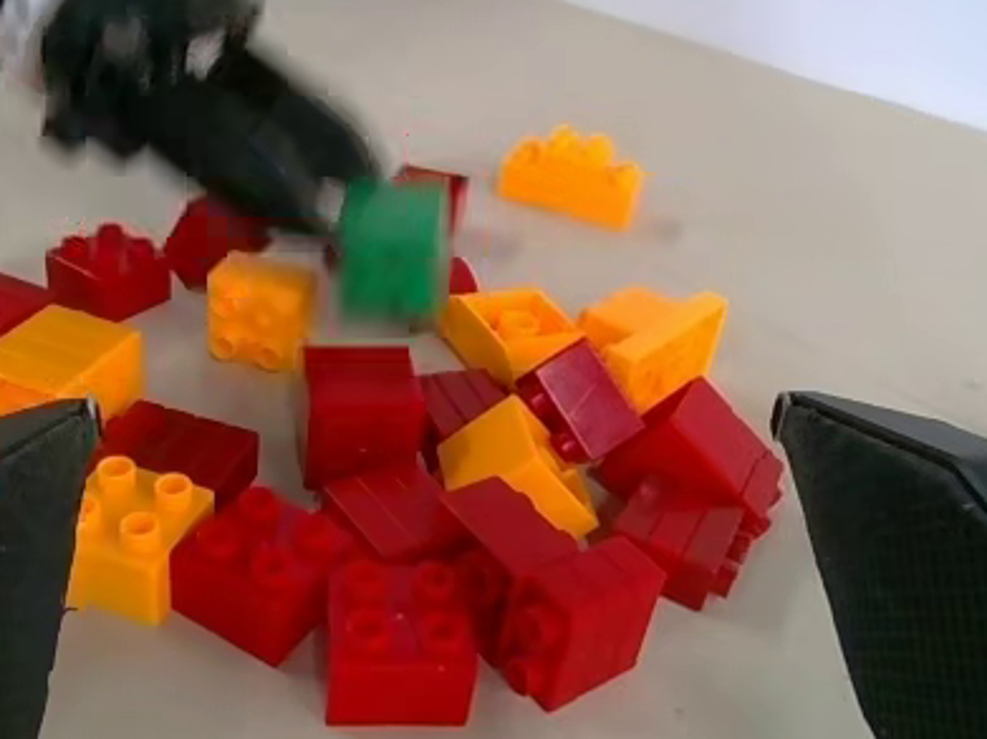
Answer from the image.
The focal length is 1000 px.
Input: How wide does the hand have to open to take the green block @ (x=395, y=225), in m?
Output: About 0.032 m
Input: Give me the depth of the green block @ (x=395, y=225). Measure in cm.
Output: About 29.4 cm
